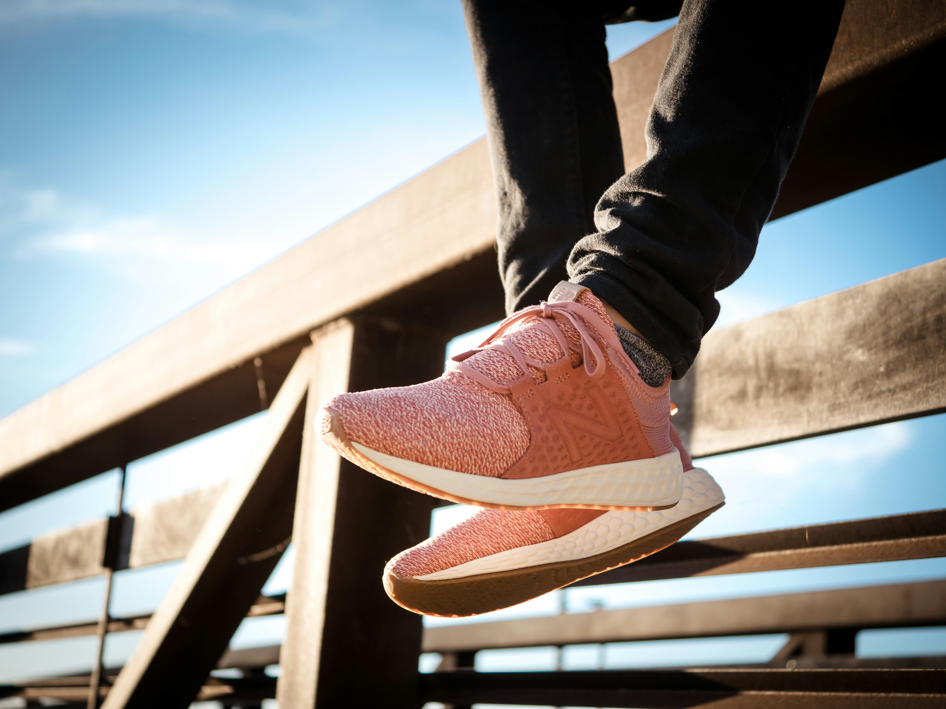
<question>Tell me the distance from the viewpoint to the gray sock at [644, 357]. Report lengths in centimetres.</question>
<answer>71.7 cm</answer>
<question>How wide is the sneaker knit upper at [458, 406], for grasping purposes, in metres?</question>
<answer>0.077 m</answer>
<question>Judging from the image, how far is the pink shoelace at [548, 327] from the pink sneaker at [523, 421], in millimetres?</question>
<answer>76 mm</answer>
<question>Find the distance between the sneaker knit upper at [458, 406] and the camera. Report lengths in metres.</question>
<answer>0.646 m</answer>
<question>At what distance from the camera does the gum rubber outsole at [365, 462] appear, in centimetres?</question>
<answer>60.5 cm</answer>
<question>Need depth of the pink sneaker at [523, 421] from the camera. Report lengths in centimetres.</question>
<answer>67.5 cm</answer>
